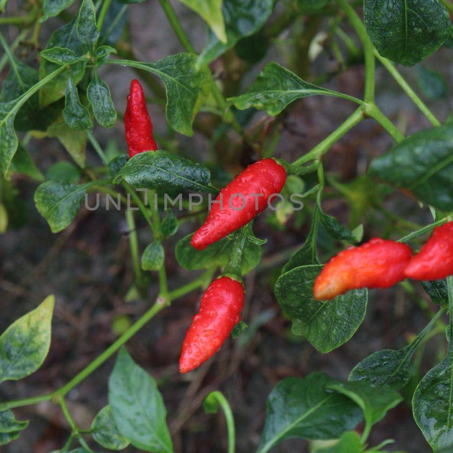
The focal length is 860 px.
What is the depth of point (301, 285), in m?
0.26
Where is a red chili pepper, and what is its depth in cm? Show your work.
Pixel: (363, 268)
Edge pixels: (314, 286), (410, 251)
Size in the image = sqrt((410 - 314)^2 + (286 - 251)^2) = 102 px
Actual size: about 2.7 cm
Depth = focal length * actual size / size in the image = 860 * 2.7 / 102 = 22.8 cm
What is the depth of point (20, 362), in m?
0.30
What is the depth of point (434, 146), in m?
0.21
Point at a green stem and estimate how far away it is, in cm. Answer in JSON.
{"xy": [363, 43], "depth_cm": 31.2}
